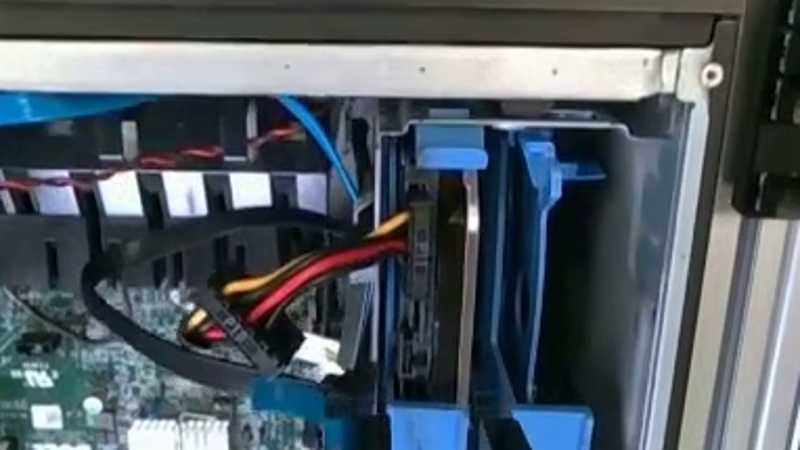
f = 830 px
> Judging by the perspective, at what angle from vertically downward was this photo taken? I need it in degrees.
18
